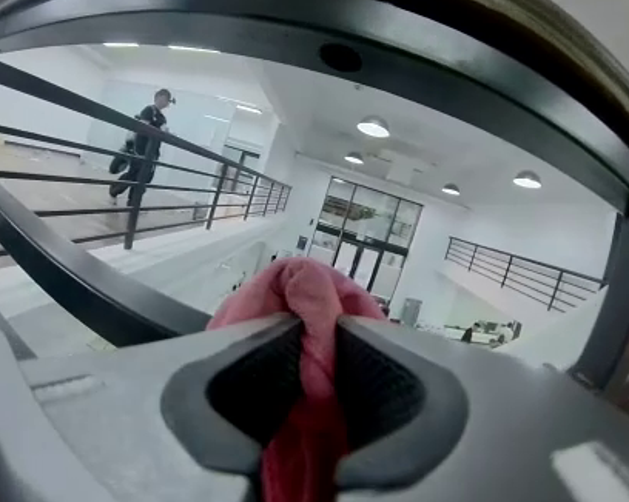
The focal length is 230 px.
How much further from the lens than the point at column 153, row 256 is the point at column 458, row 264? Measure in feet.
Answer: 15.2
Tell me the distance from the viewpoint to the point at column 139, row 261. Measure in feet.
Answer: 4.5
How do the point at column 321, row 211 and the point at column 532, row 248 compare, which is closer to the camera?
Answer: point at column 532, row 248
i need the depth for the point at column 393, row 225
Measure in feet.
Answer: 23.9
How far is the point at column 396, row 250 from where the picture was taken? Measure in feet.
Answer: 24.5
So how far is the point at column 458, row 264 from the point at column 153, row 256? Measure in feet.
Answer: 23.2
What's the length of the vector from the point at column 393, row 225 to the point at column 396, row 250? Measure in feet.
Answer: 2.7
